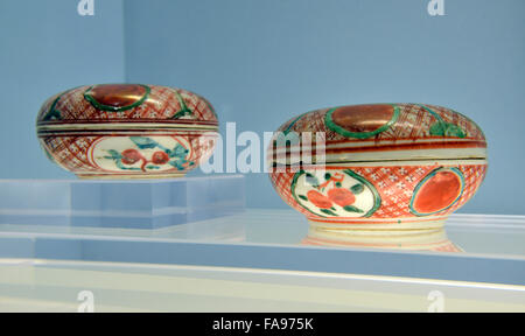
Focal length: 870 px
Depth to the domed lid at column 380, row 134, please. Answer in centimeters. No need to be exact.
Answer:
46 centimeters
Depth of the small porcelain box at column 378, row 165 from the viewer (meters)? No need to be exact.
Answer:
0.46 meters
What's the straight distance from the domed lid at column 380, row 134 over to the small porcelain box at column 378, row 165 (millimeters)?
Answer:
16 millimeters
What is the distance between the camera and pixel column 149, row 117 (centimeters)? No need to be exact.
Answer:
60 centimeters
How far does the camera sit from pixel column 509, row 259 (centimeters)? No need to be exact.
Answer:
44 centimeters
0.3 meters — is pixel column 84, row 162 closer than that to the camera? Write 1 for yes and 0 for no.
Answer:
0
